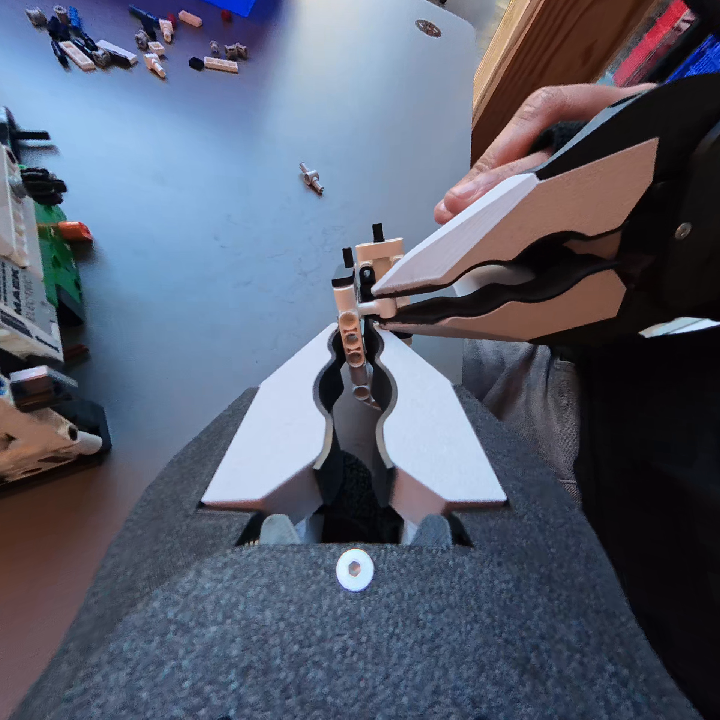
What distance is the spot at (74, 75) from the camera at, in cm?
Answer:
Approx. 19.9 cm.
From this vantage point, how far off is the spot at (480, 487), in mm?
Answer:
Approx. 67 mm.
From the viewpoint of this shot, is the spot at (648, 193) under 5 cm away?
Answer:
Nope.
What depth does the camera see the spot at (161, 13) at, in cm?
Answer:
Approx. 24.7 cm.
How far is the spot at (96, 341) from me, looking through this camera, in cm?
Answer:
Approx. 14.3 cm.
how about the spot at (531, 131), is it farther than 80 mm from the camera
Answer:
Yep.
